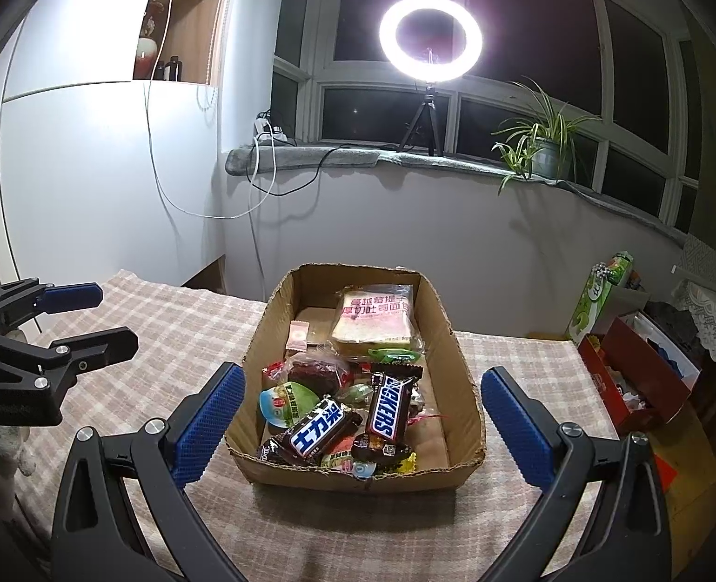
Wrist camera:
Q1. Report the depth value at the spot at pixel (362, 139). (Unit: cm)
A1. 129 cm

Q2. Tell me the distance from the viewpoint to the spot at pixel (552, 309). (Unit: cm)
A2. 70 cm

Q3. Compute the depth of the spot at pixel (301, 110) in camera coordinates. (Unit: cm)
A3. 118 cm

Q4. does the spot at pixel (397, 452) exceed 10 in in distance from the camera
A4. No

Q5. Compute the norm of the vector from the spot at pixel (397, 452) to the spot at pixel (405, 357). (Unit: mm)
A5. 86 mm

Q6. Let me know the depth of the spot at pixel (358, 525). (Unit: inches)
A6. 6 in

